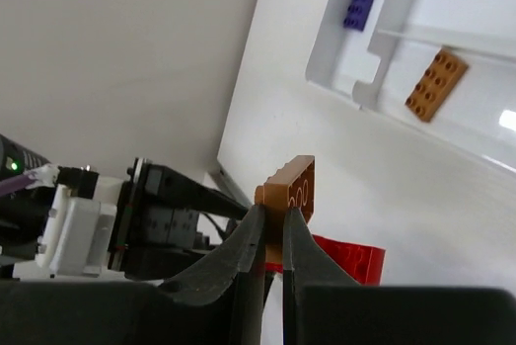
Operator: If the purple brick @ (358, 9) were pushed directly toward the centre of the photo, which way would it move in the image, right or left? Answer in JSON.
Robot: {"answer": "left"}
Operator: Would a person facing the camera need to reach to their right to get the purple brick @ (358, 9)? Answer in JSON.
Robot: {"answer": "no"}
Operator: In standard image coordinates, is the x value of the orange studded plastic brick @ (446, 70) less than half the image width? Answer in JSON.
Robot: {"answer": "no"}
